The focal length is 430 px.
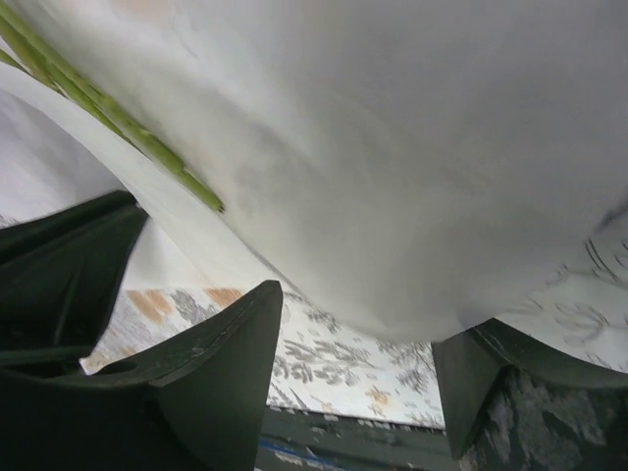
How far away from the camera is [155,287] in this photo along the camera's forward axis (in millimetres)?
317

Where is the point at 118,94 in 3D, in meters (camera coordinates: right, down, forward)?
(-0.083, -0.060, 0.191)

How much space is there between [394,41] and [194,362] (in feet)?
0.281

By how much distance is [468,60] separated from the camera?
0.312ft

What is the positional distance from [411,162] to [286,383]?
206 mm

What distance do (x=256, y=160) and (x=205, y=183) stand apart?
4.0 centimetres

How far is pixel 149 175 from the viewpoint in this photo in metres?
0.211

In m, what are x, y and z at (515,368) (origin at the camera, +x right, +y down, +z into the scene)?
(0.035, 0.023, 0.071)

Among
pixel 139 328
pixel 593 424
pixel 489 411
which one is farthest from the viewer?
pixel 139 328

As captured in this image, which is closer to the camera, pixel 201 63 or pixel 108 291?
pixel 201 63

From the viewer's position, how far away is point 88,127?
21.5 cm

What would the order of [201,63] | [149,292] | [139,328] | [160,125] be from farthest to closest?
[139,328] → [149,292] → [160,125] → [201,63]

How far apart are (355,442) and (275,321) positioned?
0.576 ft

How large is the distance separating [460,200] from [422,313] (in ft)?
0.182

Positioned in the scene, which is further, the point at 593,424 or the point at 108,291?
the point at 108,291

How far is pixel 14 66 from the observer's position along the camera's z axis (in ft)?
0.724

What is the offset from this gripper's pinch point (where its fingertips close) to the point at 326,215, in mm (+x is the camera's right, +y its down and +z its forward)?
(-9, -27, 10)

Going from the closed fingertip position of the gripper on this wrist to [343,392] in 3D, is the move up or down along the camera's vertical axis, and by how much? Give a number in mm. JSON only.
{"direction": "down", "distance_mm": 70}

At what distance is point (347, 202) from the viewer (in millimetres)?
148

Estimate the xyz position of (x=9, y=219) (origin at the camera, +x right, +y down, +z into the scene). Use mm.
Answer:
(-296, -16, 443)

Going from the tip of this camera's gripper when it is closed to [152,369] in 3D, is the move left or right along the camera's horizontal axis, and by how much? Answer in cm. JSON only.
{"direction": "left", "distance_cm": 4.2}

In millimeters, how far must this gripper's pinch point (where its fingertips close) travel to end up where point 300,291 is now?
55

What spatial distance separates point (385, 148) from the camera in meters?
0.125

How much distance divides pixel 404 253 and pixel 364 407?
5.09 inches

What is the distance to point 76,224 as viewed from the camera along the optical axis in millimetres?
227

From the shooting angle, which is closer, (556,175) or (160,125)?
(556,175)

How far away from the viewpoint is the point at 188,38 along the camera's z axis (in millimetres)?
145
